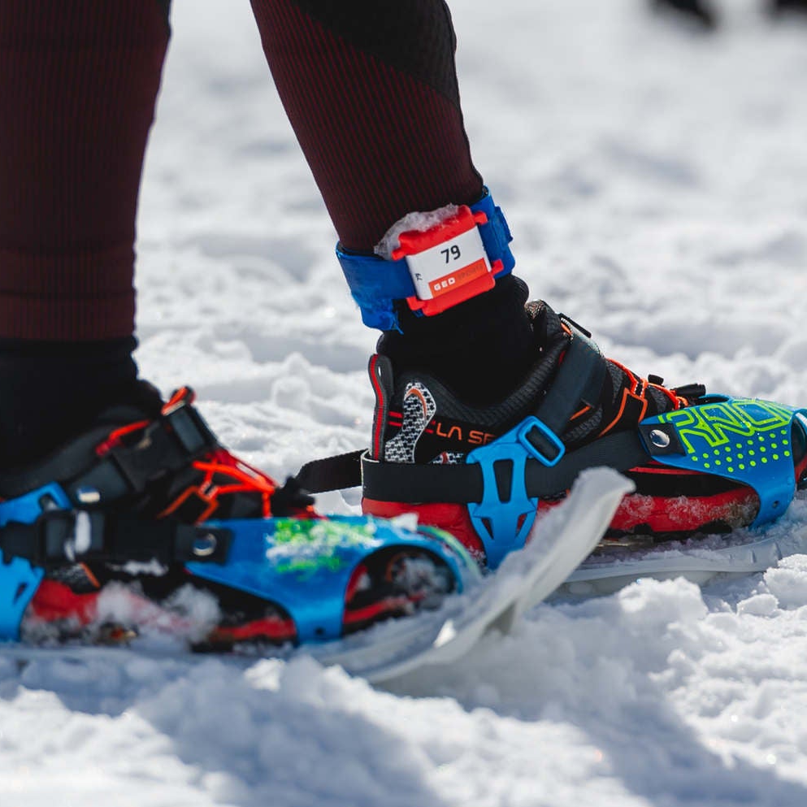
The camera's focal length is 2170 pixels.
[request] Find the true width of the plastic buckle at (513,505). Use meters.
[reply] approximately 0.045 m
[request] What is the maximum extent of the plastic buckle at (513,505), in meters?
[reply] approximately 0.086 m
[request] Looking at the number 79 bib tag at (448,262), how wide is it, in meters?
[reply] approximately 0.053 m
